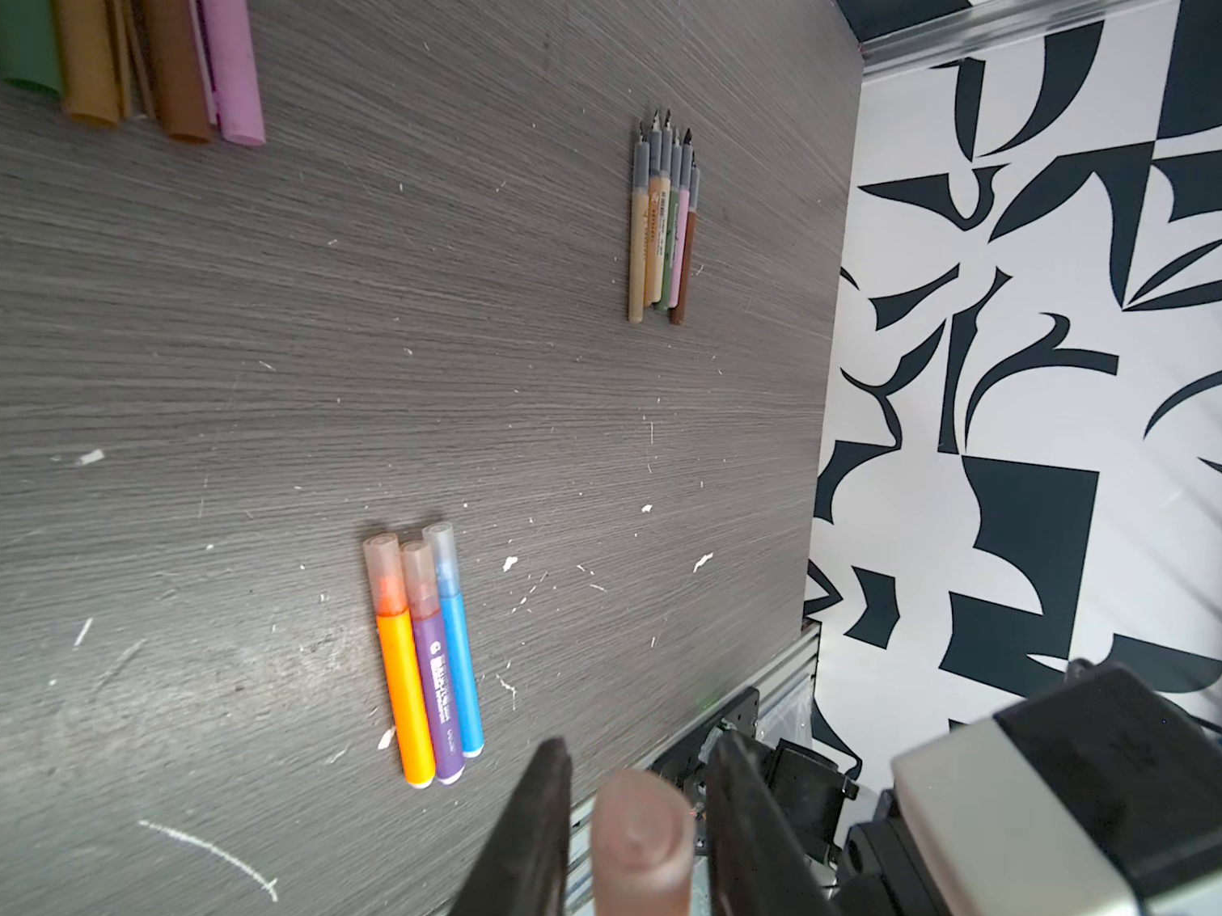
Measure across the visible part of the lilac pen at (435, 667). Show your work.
True size: about 13.4 cm
Endpoints: (414, 541), (454, 781)
Size in pixels = sqrt((454 - 414)^2 + (781 - 541)^2) = 243 px
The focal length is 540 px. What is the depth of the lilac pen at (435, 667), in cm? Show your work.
Depth = focal length * true size / size in pixels = 540 * 13.4 / 243 = 29.8 cm
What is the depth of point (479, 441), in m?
0.31
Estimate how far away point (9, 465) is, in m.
0.17
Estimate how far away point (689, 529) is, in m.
0.49
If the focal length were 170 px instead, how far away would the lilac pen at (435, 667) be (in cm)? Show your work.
Depth = focal length * true size / size in pixels = 170 * 13.4 / 243 = 9.4 cm
